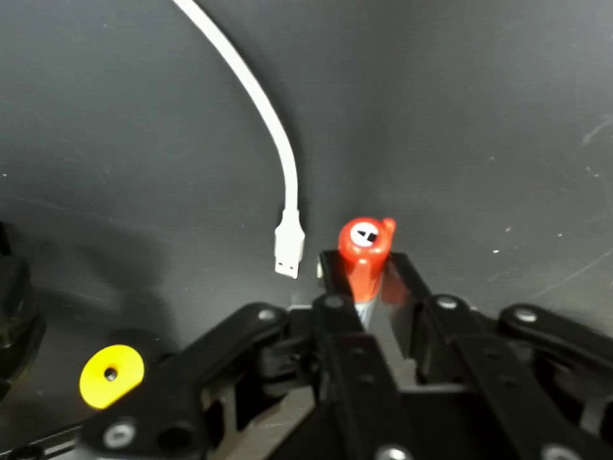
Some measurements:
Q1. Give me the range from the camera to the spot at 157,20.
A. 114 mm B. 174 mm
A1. B

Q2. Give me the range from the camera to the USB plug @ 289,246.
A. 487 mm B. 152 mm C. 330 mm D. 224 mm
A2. D

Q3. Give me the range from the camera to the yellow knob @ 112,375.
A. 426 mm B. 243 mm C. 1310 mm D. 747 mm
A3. B

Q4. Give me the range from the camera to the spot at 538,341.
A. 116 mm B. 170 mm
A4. A

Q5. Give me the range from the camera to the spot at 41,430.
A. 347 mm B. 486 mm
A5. A

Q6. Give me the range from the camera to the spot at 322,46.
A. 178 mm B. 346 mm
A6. A

